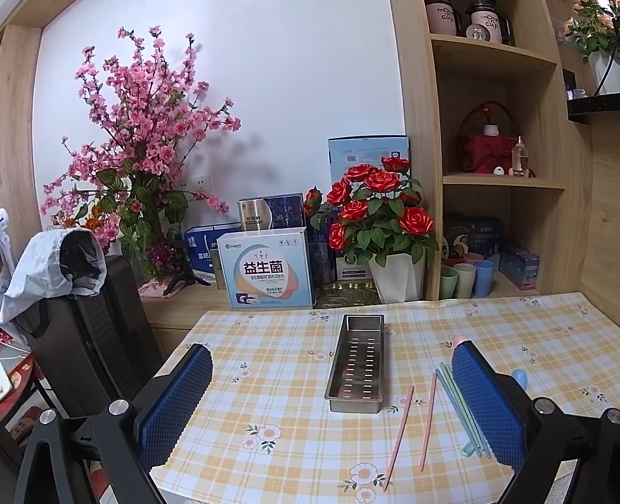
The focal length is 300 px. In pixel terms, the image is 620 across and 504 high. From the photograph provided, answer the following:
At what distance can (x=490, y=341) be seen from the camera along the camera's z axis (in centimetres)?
57.1

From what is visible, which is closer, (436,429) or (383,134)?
(436,429)

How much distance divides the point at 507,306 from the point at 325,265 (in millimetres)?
605

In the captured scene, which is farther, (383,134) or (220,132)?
(220,132)

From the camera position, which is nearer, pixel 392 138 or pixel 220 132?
pixel 392 138

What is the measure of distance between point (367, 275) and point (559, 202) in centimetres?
71.2

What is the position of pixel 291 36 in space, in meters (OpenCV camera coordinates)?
(-0.085, -0.814, 0.906)

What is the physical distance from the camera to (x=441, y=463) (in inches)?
12.50

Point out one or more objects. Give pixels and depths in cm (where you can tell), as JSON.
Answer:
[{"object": "checked tablecloth", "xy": [283, 401], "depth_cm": 49.7}, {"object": "long steel perforated tray", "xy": [356, 361], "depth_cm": 59.0}, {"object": "jacket", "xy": [39, 269]}]

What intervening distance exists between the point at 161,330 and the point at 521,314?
1111 millimetres

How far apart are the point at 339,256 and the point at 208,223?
1.849 ft

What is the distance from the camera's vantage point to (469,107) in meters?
0.872

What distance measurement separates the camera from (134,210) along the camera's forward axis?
36.71 inches

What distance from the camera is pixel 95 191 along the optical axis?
0.875 metres

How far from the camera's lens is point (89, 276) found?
2.071ft

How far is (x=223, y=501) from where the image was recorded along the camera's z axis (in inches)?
11.53

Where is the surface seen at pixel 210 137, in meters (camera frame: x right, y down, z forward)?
(-0.405, -0.456, 1.082)

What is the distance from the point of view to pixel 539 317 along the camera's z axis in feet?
1.992
